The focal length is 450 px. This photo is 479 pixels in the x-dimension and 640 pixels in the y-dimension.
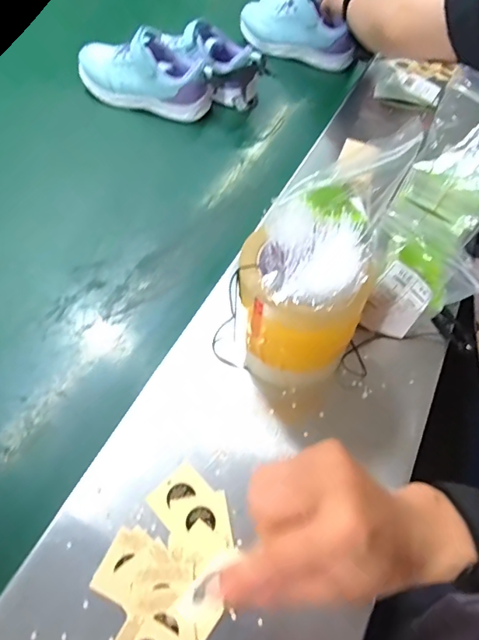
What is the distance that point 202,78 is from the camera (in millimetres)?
641

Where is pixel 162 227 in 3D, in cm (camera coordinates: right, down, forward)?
(-9.7, -11.5, 56.6)

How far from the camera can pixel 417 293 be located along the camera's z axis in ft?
1.361

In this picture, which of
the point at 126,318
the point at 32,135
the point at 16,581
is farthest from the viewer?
the point at 32,135

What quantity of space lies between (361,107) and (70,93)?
448 mm

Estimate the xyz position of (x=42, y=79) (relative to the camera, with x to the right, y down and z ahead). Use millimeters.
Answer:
(-286, -349, 656)

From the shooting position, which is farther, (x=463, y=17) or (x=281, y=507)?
(x=463, y=17)

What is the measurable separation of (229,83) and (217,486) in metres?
0.583

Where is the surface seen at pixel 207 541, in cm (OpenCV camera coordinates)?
(-2.4, 16.7, 34.2)

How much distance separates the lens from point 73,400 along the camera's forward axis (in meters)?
0.431

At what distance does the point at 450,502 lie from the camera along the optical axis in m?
0.268

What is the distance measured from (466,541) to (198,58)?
680 mm

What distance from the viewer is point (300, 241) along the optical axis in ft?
1.116

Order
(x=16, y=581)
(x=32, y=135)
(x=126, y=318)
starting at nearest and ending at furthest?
(x=16, y=581)
(x=126, y=318)
(x=32, y=135)

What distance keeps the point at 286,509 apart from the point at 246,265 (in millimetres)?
193

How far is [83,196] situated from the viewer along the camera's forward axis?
2.128ft

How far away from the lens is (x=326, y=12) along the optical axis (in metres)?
0.768

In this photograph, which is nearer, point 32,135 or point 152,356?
point 152,356

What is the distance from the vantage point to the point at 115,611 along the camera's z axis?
1.040ft

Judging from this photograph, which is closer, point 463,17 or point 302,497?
point 302,497

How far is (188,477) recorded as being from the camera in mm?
367

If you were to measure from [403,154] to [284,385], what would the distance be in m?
0.225

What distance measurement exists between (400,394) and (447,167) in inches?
9.17
